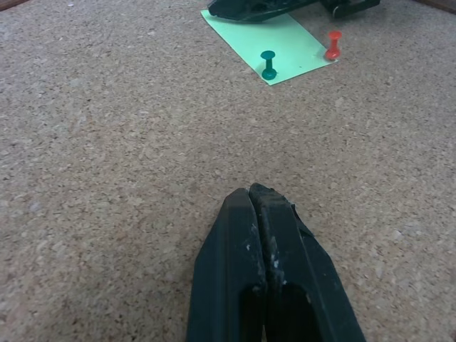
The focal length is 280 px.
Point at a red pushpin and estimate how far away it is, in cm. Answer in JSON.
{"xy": [332, 44], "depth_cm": 15.0}
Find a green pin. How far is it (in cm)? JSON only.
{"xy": [268, 65], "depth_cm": 14.0}
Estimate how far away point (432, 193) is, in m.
0.11
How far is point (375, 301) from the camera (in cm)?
8.9
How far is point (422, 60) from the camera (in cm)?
16.4
